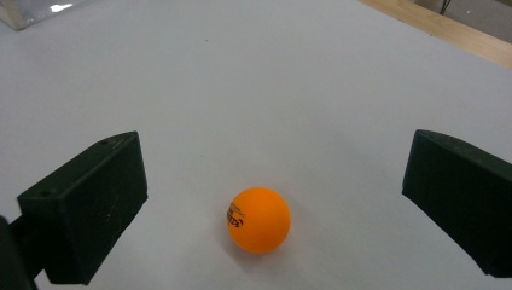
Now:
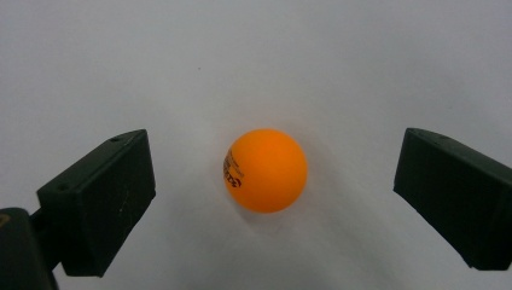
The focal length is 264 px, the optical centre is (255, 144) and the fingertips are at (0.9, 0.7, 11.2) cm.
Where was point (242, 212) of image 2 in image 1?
[241, 263]
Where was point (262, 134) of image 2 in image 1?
[257, 189]
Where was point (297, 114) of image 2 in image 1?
[279, 182]
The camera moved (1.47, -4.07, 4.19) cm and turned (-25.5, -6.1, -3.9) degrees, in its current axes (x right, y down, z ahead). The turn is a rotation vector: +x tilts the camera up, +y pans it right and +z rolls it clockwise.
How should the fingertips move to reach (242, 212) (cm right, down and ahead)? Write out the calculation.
Same point in image 1: (241, 263)
Lens distortion: small
With the camera's turn undone = (241, 263) rotated by (25.5, 6.1, 3.9) degrees = (266, 138)
Disparity in y = 138 − 212 = -74 px
Pixels from centre = 138 − 144 = -6 px
Depth = (focal length × move down − pixels from centre × move ahead) / disparity = (264 × (-4.07) − (-6) × 4.19) / (-74) = (-1074.48 − (-25.14)) / (-74) = -1049.34 / (-74) = 14.2 cm
Right of the camera = (x − centre x) × depth / focal length = (242 − 255) × 14.2 / 264 = -0.7 cm
Down from the camera = (y − centre y) × depth / focal length = (212 − 144) × 14.2 / 264 = 3.7 cm
From the fingertips = (right, down, depth) − fingertips = (-0.7, 3.7, 14.2) − (0.9, 0.7, 11.2) = (-1.6, 3.0, 3.0) cm
Between the fingers? no
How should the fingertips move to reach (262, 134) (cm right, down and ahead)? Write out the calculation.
Same point in image 1: (257, 189)
Lens distortion: small
With the camera's turn undone = (257, 189) rotated by (25.5, 6.1, 3.9) degrees = (287, 70)
Disparity in y = 70 − 134 = -64 px
Pixels from centre = 70 − 144 = -74 px
Depth = (focal length × move down − pixels from centre × move ahead) / disparity = (264 × (-4.07) − (-74) × 4.19) / (-64) = (-1074.48 − (-310.06)) / (-64) = -764.42 / (-64) = 11.9 cm
Right of the camera = (x − centre x) × depth / focal length = (262 − 255) × 11.9 / 264 = 0.3 cm
Down from the camera = (y − centre y) × depth / focal length = (134 − 144) × 11.9 / 264 = -0.5 cm
From the fingertips = (right, down, depth) − fingertips = (0.3, -0.5, 11.9) − (0.9, 0.7, 11.2) = (-0.6, -1.2, 0.7) cm
Between the fingers? maybe
